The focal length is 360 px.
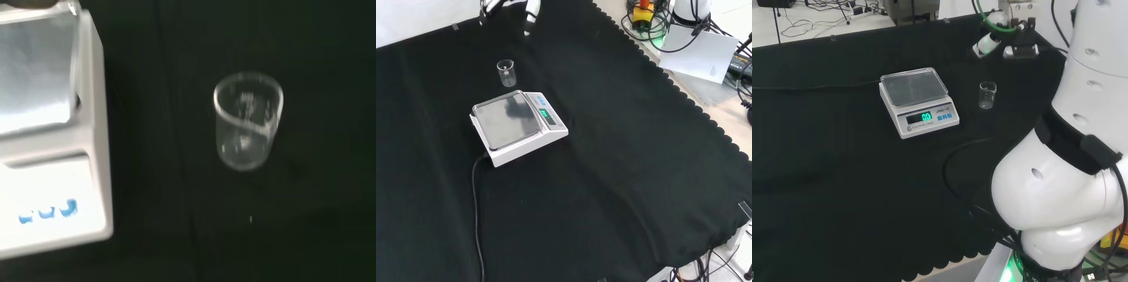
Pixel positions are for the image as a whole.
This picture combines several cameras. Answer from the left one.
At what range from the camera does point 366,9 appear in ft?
1.455

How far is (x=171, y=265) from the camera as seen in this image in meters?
0.282

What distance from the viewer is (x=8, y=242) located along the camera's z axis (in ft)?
0.910

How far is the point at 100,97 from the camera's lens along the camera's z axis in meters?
0.335

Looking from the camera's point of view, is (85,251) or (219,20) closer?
(85,251)

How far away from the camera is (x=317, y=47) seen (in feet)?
1.350

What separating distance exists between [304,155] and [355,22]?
205 millimetres

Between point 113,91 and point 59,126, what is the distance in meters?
0.113

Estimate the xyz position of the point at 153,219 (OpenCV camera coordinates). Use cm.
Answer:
(-3.0, 6.6, 30.4)

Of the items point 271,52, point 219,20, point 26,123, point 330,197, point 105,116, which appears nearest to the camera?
point 26,123

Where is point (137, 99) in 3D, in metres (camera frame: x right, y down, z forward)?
(-0.056, -0.045, 0.379)

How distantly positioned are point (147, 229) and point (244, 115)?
0.126 m

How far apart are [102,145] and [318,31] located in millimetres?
288

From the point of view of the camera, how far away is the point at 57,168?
0.283 meters

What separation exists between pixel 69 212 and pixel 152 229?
0.068 metres

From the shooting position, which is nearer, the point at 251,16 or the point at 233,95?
the point at 233,95

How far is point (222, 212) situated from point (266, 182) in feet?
0.160

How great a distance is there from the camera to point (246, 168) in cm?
32.4

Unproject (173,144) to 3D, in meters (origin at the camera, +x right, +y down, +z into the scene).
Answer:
(-0.016, 0.003, 0.345)

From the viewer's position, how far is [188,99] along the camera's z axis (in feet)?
1.235

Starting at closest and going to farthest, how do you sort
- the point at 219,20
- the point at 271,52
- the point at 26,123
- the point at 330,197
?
the point at 26,123 < the point at 330,197 < the point at 271,52 < the point at 219,20

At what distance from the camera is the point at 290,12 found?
44.8 centimetres
